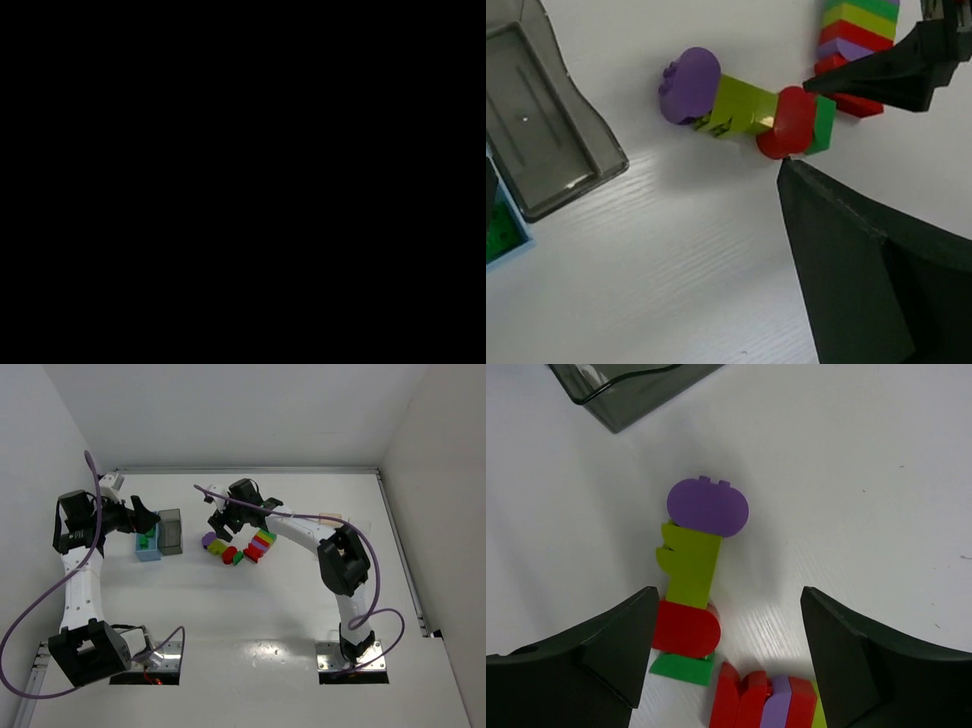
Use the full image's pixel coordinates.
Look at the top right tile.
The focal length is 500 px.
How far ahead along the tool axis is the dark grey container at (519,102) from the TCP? about 17.9 centimeters
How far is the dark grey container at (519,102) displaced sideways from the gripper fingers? left by 10.2 centimeters
